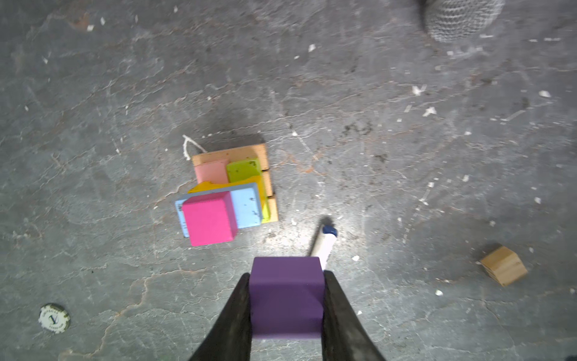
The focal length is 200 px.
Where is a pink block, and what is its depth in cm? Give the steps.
Position in the image: (211, 172)
Edges: (195, 171), (226, 171)
Span in pixels = 226 - 195 = 31 px
Real span ≈ 3.0 cm
Distance from the camera = focal length × real span / span in pixels = 200 × 3.0 / 31 = 19.4 cm
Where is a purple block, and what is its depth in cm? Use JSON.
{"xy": [287, 280], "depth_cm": 7.9}
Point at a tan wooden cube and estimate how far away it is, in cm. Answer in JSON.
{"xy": [503, 266], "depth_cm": 22.2}
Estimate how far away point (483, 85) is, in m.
0.20
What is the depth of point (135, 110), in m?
0.21
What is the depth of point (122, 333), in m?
0.27
